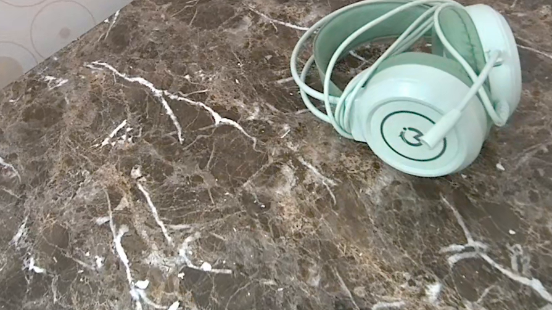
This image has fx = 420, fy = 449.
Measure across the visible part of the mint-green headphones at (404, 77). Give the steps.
Real size ~ 13.7 cm
Edge pixels: (364, 141), (453, 1)
Apparent size = sqrt((453 - 364)**2 + (141 - 1)**2) = 166 px
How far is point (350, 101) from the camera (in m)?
0.350
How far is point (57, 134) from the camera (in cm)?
51.0
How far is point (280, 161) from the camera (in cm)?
41.1
